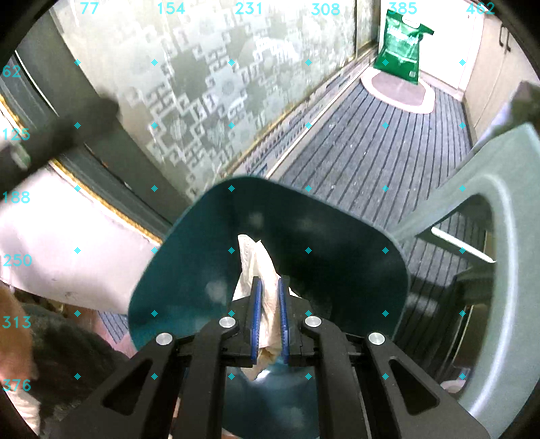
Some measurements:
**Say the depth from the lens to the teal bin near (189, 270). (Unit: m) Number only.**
0.236

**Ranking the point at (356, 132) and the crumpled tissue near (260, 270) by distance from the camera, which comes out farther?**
point at (356, 132)

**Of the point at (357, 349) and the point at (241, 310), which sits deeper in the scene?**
point at (241, 310)

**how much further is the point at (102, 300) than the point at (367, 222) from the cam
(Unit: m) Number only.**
0.035

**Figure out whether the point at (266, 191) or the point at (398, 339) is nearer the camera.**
point at (266, 191)

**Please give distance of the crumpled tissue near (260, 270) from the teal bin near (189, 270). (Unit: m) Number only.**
0.150

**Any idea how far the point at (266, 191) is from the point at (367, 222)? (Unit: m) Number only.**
0.106

